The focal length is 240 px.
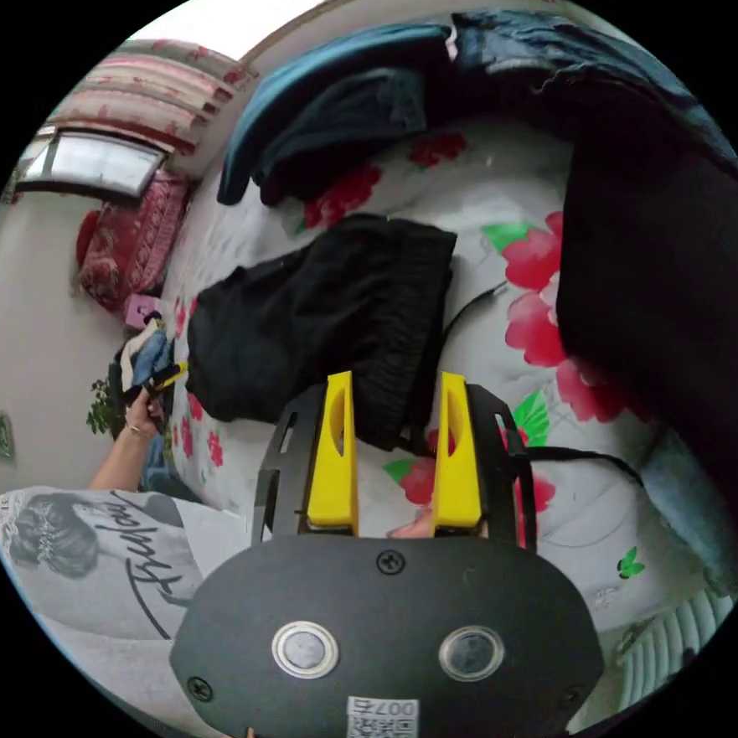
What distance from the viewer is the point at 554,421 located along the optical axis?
13.2cm

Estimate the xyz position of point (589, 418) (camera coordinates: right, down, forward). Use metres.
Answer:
(0.154, 0.032, 0.118)

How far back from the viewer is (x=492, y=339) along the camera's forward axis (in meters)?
0.164

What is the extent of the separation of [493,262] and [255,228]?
44.0 cm

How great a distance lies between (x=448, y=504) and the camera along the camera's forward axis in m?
0.059

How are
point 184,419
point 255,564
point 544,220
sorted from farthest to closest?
point 184,419 → point 544,220 → point 255,564

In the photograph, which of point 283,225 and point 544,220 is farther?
point 283,225

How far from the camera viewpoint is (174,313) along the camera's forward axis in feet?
2.348

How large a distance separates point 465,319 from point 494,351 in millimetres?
35

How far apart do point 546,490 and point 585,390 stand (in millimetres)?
78

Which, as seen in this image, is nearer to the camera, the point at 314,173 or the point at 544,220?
the point at 544,220

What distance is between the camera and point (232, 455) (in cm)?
33.2

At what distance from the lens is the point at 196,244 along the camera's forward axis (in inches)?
27.13

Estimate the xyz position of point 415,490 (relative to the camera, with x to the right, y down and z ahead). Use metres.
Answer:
(0.039, 0.104, 0.183)

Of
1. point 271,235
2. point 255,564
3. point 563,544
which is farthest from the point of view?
point 271,235

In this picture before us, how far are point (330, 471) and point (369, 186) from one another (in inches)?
12.39

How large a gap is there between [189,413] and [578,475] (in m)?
0.716

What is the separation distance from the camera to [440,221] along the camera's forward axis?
0.195 m

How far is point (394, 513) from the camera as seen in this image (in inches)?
7.50

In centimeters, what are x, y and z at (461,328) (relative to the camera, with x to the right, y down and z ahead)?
(7.3, -3.3, 17.8)

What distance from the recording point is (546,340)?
0.141 m

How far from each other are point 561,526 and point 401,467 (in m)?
0.143
